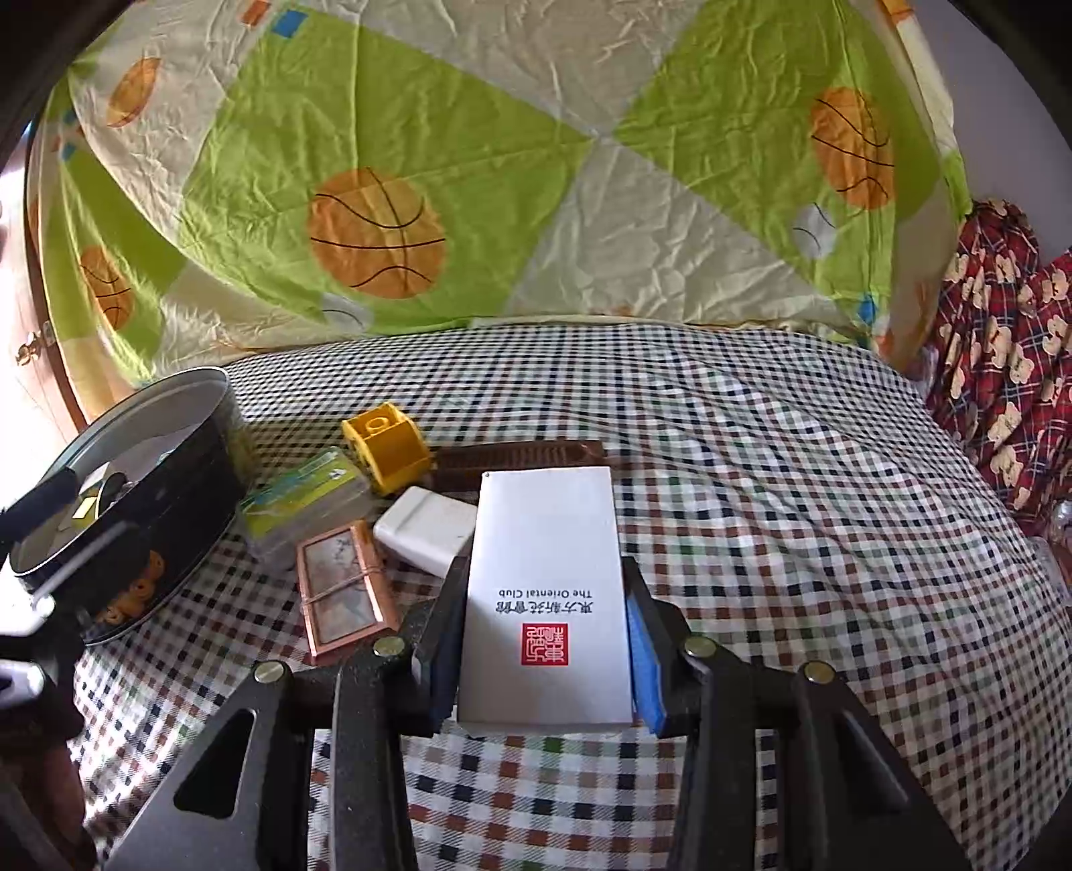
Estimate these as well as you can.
Locate a checked cloth and estimate the distance from the camera (mm).
(804, 537), 188mm

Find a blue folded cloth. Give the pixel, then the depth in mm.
No blue folded cloth in view.

Point to a white box.
(546, 590)

